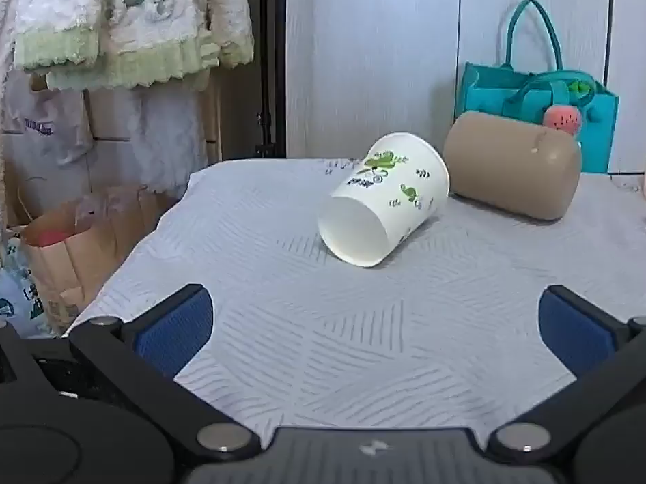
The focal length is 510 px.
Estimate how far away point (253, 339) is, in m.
0.24
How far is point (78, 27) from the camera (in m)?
0.51
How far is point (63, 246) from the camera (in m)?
0.81
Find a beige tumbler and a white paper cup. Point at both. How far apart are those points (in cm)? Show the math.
Beige tumbler: at (513, 166), depth ≈ 38.3 cm
White paper cup: at (403, 184), depth ≈ 32.4 cm
Difference in the image plane ≈ 8.9 cm
Depth difference = 38.3 - 32.4 = 5.9 cm
Straight-line distance = √(difference in the image plane² + depth difference²) = √(8.9² + 5.9²) = 10.7 cm
